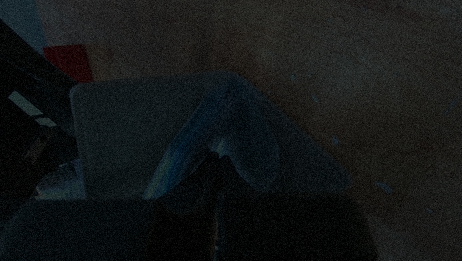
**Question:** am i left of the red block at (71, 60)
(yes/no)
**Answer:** no

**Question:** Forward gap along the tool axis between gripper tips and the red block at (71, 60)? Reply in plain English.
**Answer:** Approx. 7.3 in.

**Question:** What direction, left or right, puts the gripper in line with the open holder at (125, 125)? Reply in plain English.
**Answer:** I'm going with left.

